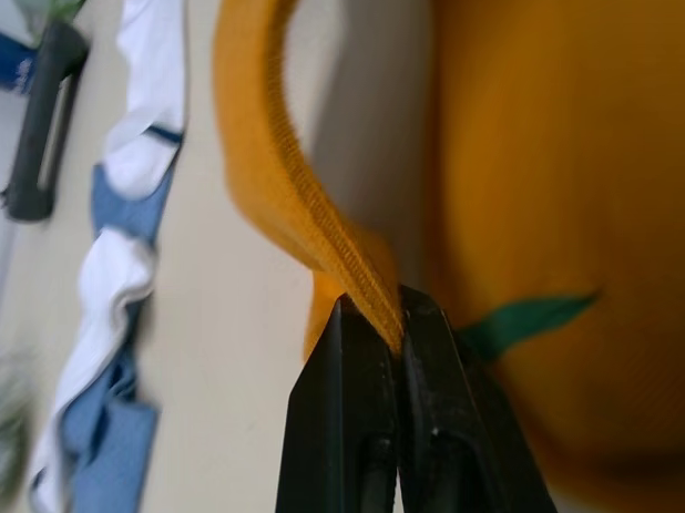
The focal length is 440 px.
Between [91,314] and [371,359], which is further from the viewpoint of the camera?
[91,314]

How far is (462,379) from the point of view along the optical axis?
6.2 cm

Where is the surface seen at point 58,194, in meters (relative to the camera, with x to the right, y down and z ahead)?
(-0.293, -0.064, 0.445)

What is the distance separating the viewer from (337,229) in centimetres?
7.4

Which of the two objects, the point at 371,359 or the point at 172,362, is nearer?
the point at 371,359

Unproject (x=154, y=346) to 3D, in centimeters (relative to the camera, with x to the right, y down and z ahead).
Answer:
(-9.7, 4.6, 22.4)

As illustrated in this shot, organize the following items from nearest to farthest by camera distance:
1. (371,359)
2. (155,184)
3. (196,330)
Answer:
(371,359)
(196,330)
(155,184)

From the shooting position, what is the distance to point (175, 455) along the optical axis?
19.0cm

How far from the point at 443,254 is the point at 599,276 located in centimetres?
3.3

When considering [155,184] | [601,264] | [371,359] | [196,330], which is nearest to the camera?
[371,359]

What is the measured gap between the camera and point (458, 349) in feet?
0.220

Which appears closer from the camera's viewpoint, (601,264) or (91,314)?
(601,264)

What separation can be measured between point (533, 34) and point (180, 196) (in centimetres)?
18.9

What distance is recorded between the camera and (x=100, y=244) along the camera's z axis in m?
0.273

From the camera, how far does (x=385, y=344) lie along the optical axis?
0.066 metres

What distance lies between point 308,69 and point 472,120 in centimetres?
5.9

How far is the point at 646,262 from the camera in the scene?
81mm

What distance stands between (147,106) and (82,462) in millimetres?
215

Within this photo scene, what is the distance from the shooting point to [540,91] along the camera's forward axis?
0.098 meters

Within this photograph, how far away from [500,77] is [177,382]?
0.179 m

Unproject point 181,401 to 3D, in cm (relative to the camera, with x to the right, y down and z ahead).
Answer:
(-7.2, 6.5, 19.4)

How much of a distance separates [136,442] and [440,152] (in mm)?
194

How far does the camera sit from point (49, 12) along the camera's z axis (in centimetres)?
53.5
